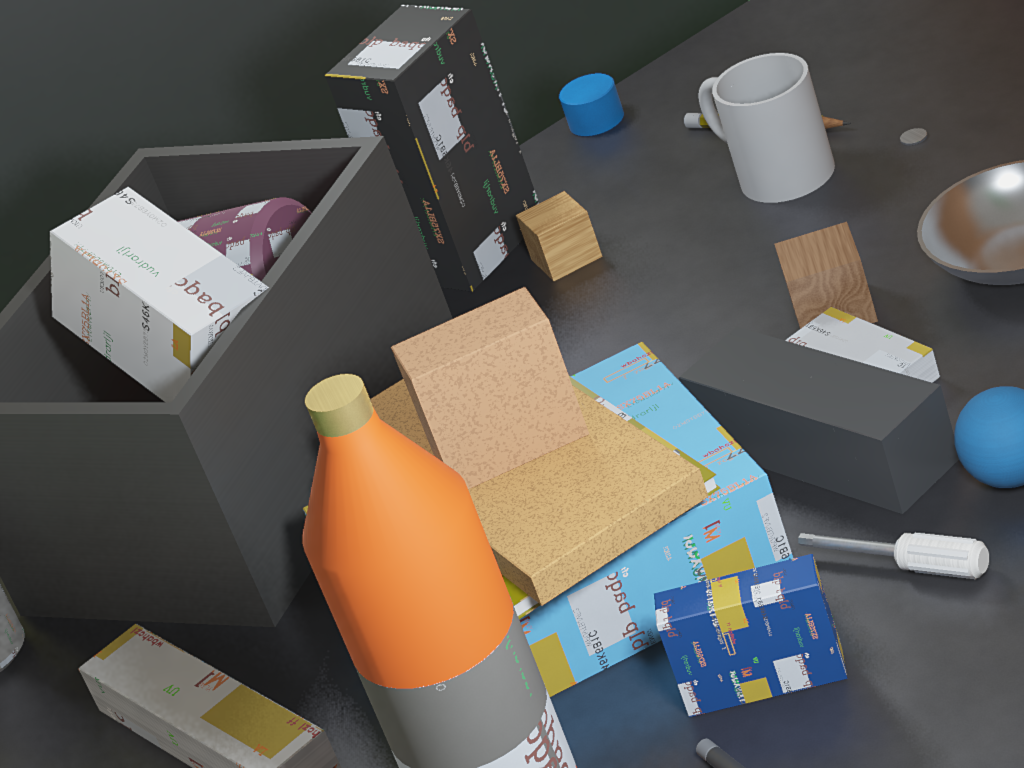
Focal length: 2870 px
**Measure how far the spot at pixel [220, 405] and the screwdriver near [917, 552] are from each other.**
0.43 m

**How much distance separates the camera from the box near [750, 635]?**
1.58 m

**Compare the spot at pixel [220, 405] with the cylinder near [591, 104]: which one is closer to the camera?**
the spot at pixel [220, 405]

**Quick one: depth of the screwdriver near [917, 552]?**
1.64 m

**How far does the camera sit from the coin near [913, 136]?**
2.04 m

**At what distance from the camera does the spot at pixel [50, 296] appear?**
1.90 m

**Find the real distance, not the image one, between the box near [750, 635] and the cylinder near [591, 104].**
0.69 m

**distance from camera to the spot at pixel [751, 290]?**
1.95 m

